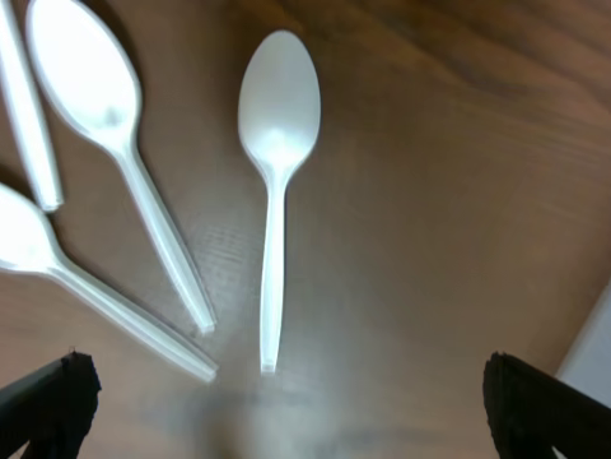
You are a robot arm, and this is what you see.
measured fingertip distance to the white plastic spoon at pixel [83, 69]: 6.3 inches
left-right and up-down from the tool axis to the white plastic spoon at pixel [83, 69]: left 3.5 inches, up 2.2 inches
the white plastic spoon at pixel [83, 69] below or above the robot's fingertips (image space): above
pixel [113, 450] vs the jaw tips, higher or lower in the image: lower
